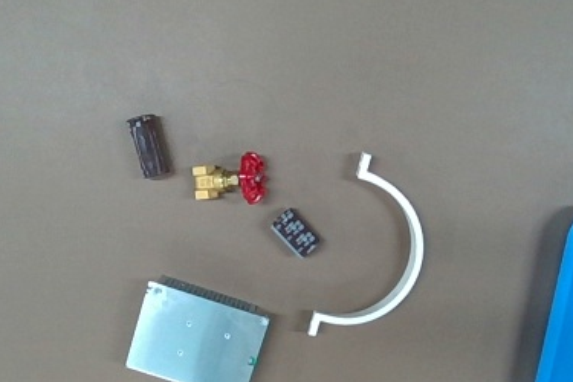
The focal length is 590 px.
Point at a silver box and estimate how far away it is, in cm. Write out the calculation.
Position in the image: (196, 333)
Endpoints: (139, 319), (257, 356)
Span in the image = √((257 − 139)² + (356 − 319)²) = 124 px
Physical span ≈ 12.8 cm
Distance = focal length × physical span / span in the image = 590 × 12.8 / 124 = 60.9 cm
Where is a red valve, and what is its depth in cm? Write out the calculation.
Position in the image: (254, 165)
Endpoints: (251, 151), (253, 203)
Span in the image = √((253 − 251)² + (203 − 151)²) = 52 px
Physical span ≈ 5.1 cm
Distance = focal length × physical span / span in the image = 590 × 5.1 / 52 = 57.9 cm
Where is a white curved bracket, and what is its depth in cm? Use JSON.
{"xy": [417, 242], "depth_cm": 60.8}
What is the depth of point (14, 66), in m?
0.61
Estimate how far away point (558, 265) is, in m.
0.63
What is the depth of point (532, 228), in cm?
62.6
